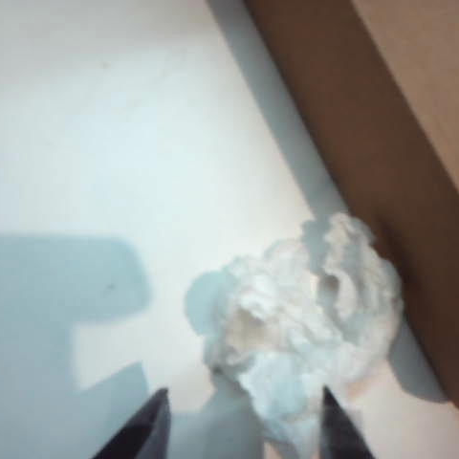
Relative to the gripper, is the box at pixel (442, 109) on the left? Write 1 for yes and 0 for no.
0

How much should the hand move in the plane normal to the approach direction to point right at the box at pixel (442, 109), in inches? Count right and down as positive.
[2.8, -1.5]

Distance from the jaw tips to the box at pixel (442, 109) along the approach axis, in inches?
4.4

